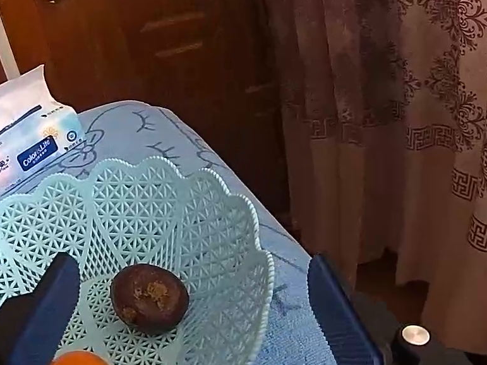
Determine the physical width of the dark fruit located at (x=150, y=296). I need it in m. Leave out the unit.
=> 0.043
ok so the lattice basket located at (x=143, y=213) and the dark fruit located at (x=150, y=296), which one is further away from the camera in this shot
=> lattice basket
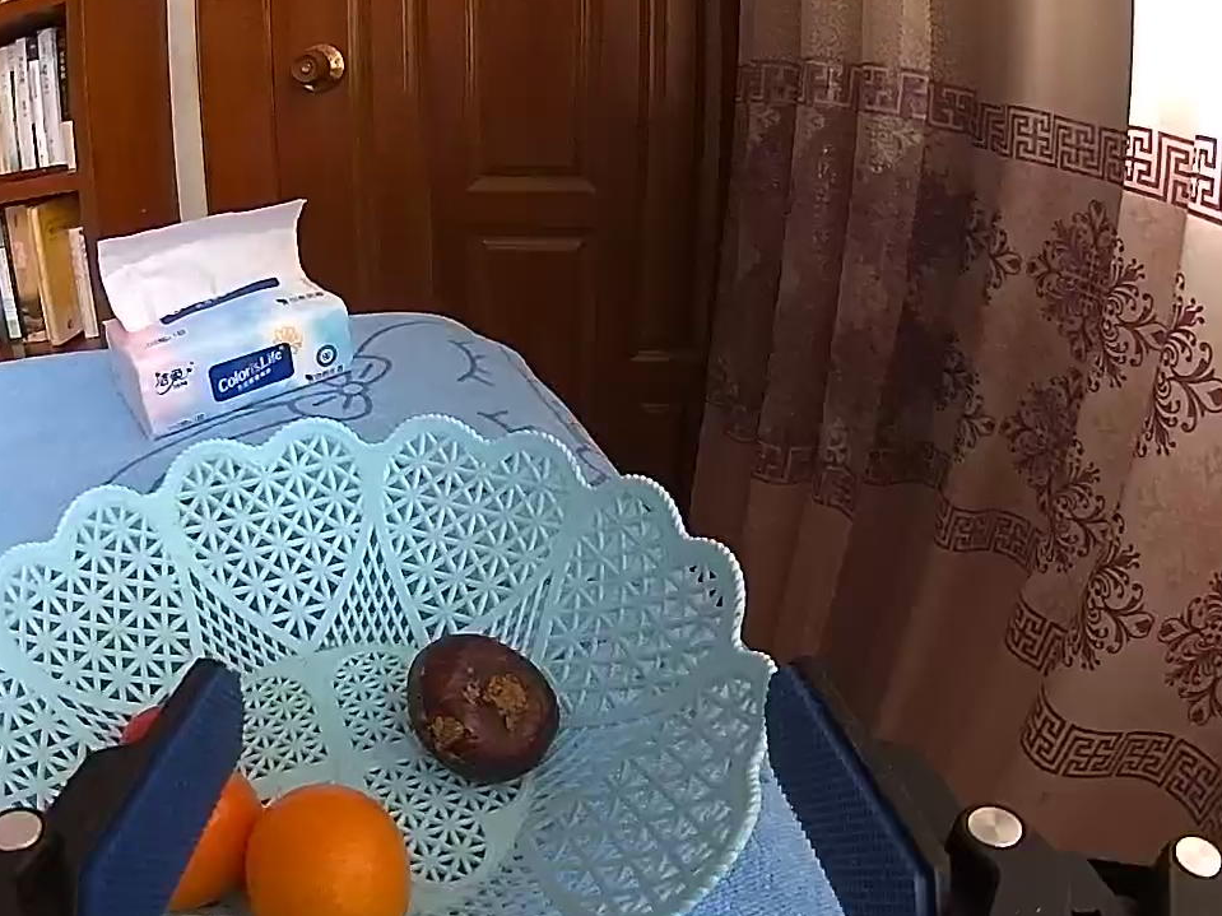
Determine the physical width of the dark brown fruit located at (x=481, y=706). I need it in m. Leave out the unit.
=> 0.042
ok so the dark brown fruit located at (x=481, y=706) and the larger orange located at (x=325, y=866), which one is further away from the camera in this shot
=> dark brown fruit
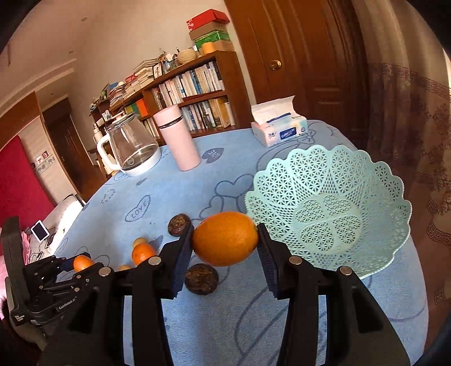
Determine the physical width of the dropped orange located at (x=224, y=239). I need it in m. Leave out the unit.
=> 0.041
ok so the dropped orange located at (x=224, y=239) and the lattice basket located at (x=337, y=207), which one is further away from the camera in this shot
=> lattice basket
